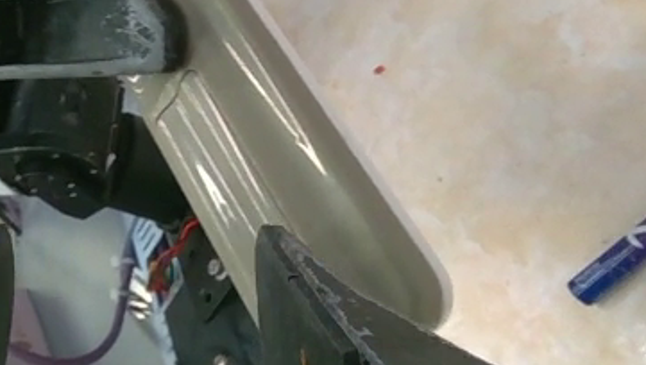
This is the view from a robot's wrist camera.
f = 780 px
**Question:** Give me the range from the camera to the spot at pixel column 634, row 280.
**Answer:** 28.2 centimetres

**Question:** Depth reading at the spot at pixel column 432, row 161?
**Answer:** 36.6 centimetres

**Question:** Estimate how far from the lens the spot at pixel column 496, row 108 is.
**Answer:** 34.6 centimetres

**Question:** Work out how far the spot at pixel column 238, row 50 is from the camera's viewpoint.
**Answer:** 17.6 centimetres

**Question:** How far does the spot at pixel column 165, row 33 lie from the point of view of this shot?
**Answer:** 17.5 centimetres

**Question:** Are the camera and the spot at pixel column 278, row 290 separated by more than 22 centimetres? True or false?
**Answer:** false

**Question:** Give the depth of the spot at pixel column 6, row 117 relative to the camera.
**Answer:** 41.9 centimetres

